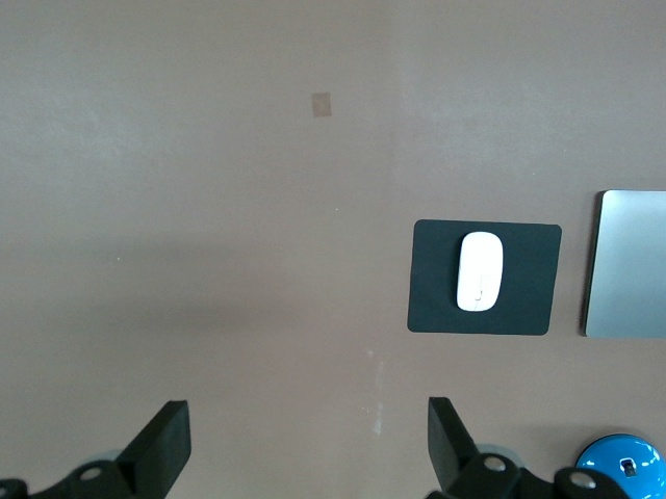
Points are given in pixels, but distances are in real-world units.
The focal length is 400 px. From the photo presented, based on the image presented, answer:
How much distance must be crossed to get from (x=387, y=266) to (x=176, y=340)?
32.0 cm

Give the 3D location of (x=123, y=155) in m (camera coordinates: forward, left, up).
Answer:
(0.530, 0.282, 0.131)

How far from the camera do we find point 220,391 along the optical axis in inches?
23.32

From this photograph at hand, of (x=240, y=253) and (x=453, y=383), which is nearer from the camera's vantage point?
(x=240, y=253)

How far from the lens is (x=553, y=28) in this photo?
0.509 meters

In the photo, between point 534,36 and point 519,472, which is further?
point 534,36

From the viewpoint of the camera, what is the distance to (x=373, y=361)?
587 millimetres

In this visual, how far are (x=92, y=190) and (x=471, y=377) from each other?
0.596 meters

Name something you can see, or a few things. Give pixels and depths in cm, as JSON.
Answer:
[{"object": "blue desk lamp", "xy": [621, 468], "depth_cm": 59.9}, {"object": "white oval mouse", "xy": [480, 270], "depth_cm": 55.2}]

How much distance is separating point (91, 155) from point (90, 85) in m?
0.088

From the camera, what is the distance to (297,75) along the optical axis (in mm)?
515

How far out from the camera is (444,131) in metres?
0.531

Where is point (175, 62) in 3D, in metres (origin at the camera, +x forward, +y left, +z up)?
(0.510, 0.205, 0.244)

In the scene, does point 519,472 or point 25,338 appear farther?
point 25,338

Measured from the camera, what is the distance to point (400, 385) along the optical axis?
1.951 feet

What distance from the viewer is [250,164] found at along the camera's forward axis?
1.754 ft

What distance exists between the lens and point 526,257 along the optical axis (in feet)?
1.843

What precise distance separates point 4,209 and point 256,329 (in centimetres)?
37.5
